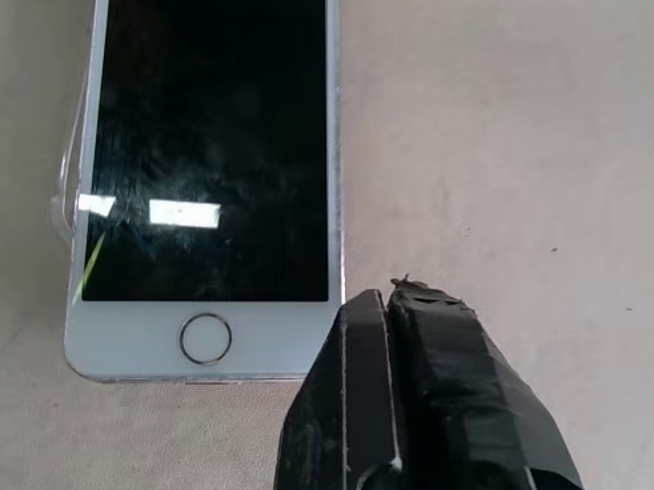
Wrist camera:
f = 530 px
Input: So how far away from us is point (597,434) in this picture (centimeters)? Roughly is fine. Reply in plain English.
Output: Roughly 13 centimetres from the viewpoint.
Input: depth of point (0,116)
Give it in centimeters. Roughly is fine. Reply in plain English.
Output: Point (0,116) sits about 13 centimetres away.
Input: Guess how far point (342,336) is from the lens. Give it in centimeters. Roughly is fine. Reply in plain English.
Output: 7 centimetres.
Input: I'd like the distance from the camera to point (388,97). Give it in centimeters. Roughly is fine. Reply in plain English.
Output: Maybe 15 centimetres.
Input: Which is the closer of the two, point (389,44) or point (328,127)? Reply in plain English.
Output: point (328,127)
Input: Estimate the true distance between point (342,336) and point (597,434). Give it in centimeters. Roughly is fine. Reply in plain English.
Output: Around 10 centimetres, point to point.
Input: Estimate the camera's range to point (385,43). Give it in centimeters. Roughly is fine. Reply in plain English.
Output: Point (385,43) sits about 15 centimetres away.
